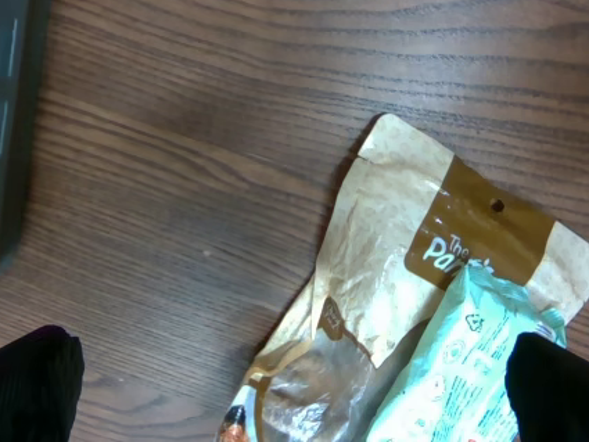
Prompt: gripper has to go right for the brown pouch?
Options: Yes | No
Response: Yes

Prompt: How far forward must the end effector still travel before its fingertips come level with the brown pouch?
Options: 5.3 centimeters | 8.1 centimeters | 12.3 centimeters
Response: 12.3 centimeters

